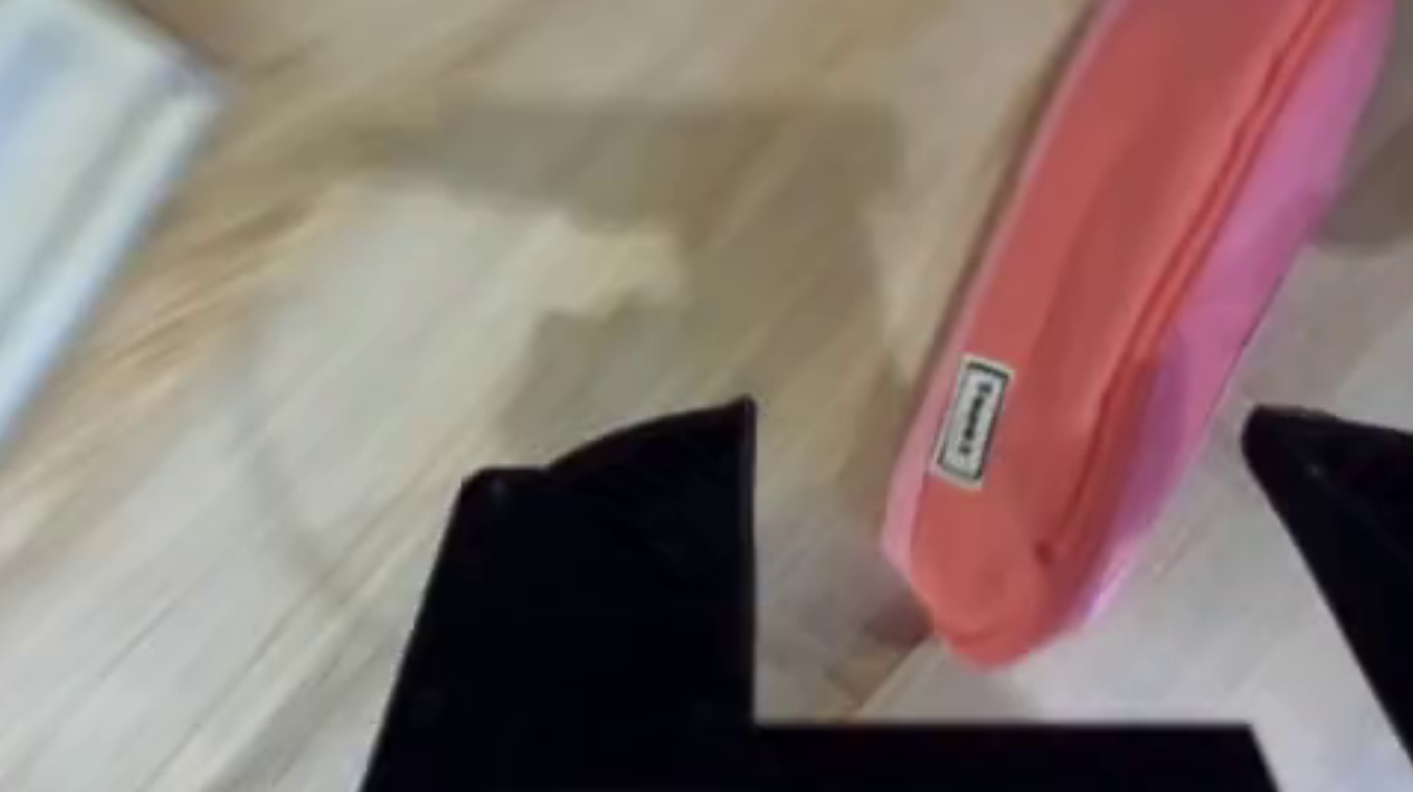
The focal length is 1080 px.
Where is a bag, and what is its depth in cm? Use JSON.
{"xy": [1186, 158], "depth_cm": 27.2}
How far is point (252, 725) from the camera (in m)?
0.343
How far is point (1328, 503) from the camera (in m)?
0.167
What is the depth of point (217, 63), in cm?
32.2
